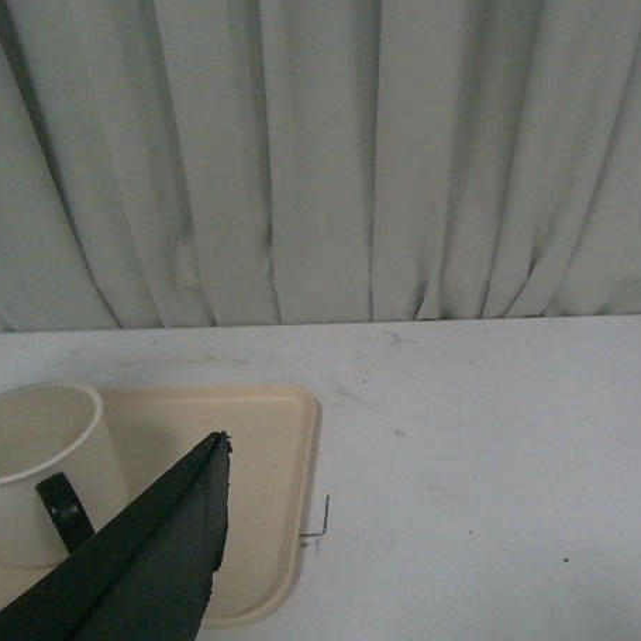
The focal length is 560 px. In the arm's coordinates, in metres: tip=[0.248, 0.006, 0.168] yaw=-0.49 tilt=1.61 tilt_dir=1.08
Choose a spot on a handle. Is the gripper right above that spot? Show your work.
Handle: at (64, 509)
Spot straight below the gripper: below the image
Gap right in the image ≈ -0.199 m
Gap up in the image ≈ 0.148 m
Image right, in the arm's axes = (cos(yaw), sin(yaw)) = (cos(-0.49), sin(-0.49)) = (0.882, -0.471)
Image up, in the arm's axes = (-sin(yaw), cos(yaw)) = (0.471, 0.882)
Move = gap right × image right + gap up × image up = -0.199 × (0.882, -0.471) + 0.148 × (0.471, 0.882) = (-0.106, 0.224) m
New position = tip + move = (0.248, 0.006) + (-0.106, 0.224) = (0.142, 0.230) m
Distance to move = √((-0.106)² + 0.224²) = 0.248 m
Lined up (within 0.02 m)? 0.248 ≥ 0.02, so no
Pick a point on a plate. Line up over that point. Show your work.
Plate: at (243, 445)
Spot straight below the gripper: below the image
Gap right in the image ≈ -0.136 m
Gap up in the image ≈ 0.276 m
Image right, in the arm's axes = (cos(yaw), sin(yaw)) = (cos(-0.49), sin(-0.49)) = (0.882, -0.471)
Image up, in the arm's axes = (-sin(yaw), cos(yaw)) = (0.471, 0.882)
Move = gap right × image right + gap up × image up = -0.136 × (0.882, -0.471) + 0.276 × (0.471, 0.882) = (0.010, 0.307) m
New position = tip + move = (0.248, 0.006) + (0.010, 0.307) = (0.258, 0.313) m
Distance to move = √(0.010² + 0.307²) = 0.307 m
Lined up to begin with (within 0.02 m)? 0.307 ≥ 0.02, so no
